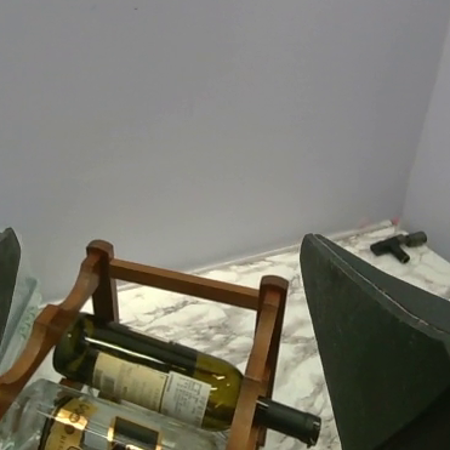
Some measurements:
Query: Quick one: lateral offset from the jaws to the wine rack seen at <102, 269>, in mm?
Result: left by 86 mm
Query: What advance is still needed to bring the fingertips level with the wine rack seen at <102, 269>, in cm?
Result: ~20.2 cm
